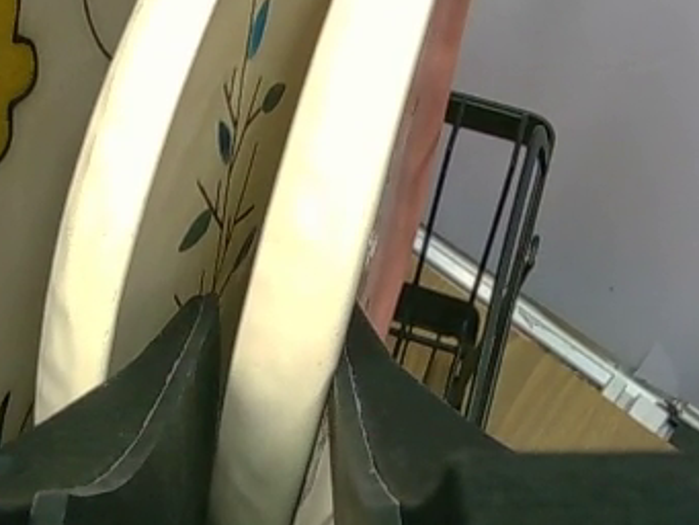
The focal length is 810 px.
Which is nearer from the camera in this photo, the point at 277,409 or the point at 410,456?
the point at 410,456

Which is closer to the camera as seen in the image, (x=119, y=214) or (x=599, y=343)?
(x=119, y=214)

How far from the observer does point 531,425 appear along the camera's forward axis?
0.50m

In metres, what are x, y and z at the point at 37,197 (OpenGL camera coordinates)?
(-0.060, 0.013, -0.152)

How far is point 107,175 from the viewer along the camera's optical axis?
0.370 ft

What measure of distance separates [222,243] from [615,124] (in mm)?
341

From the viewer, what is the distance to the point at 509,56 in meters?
0.45

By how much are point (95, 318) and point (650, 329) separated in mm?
479

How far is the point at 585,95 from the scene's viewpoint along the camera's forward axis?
17.25 inches

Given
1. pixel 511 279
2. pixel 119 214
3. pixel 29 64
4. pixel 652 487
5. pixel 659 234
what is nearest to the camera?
pixel 652 487

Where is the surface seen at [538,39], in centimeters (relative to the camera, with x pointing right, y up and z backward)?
(10.1, 12.0, -43.2)

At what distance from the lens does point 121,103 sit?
0.373ft

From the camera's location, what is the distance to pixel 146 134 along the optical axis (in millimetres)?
111

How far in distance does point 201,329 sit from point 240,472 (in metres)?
0.02

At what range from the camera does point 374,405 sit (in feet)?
0.31

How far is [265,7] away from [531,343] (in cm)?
41.6

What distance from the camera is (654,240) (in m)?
0.48

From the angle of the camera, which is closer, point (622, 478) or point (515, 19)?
point (622, 478)

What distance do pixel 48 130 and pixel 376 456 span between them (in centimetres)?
10.3

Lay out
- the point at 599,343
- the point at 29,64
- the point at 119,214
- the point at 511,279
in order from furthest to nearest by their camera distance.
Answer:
the point at 599,343 > the point at 511,279 > the point at 29,64 > the point at 119,214

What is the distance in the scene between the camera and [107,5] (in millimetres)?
162

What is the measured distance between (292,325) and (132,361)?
0.02 metres

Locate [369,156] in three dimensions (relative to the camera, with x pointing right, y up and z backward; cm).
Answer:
(0.3, 1.5, -11.4)
